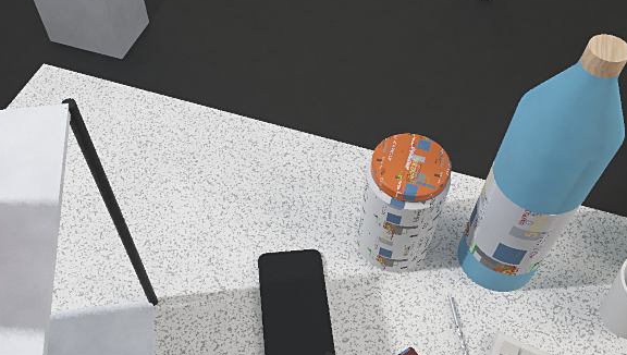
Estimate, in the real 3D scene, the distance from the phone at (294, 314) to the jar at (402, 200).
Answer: 17.5 centimeters
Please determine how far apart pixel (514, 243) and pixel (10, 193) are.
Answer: 45.3 centimeters
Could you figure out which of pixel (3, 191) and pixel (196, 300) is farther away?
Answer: pixel (196, 300)
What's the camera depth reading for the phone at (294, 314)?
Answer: 65.4 centimeters
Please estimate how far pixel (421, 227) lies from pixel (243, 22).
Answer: 169.1 centimeters
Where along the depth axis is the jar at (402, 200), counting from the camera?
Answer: 58.9 centimeters
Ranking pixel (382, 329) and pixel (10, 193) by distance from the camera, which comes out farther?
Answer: pixel (382, 329)
